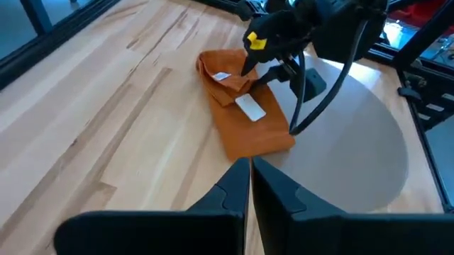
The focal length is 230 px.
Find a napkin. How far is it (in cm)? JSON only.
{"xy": [244, 121], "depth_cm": 38.0}
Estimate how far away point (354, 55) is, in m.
0.25
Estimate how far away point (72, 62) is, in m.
0.40
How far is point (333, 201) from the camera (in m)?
0.34
